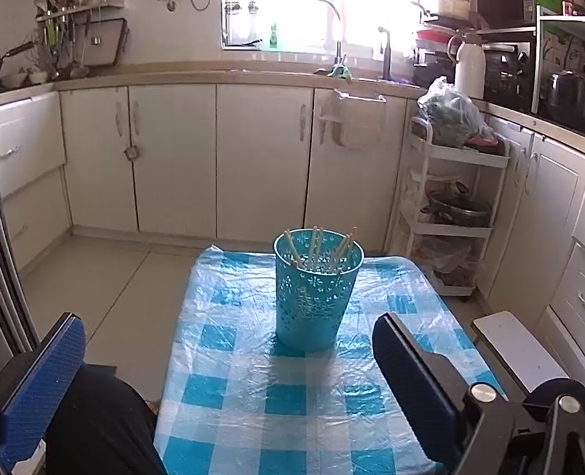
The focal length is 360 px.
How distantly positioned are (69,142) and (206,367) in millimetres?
1315

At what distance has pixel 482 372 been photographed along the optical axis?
1.621ft

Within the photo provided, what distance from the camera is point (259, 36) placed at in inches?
65.15

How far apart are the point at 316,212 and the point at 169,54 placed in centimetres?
112.9

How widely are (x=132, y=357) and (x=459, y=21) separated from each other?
193.2cm

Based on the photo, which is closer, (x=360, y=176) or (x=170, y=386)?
(x=170, y=386)

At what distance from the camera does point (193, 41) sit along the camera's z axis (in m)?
1.599

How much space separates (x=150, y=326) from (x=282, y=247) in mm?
791

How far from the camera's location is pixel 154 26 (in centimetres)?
153.9

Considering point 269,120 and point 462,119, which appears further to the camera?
point 269,120

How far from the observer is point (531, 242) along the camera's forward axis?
1012mm

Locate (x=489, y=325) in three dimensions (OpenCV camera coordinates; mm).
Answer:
(553, 244, 862)

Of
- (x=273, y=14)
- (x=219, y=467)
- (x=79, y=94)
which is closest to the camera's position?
(x=219, y=467)

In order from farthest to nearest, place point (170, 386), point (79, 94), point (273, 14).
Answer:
point (273, 14) > point (79, 94) > point (170, 386)

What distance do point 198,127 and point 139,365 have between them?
898 millimetres

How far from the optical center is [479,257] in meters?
1.311

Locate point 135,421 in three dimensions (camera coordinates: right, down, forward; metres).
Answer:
(-0.159, 0.203, 0.322)

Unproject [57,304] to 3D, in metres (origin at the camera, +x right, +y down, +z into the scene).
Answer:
(-0.863, 0.267, 1.110)

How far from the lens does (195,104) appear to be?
4.143ft

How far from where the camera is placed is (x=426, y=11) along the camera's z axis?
142.7 centimetres

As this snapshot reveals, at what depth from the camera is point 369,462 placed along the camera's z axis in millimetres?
368

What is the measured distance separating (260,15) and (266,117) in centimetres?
76.1

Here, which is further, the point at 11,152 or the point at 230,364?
the point at 11,152
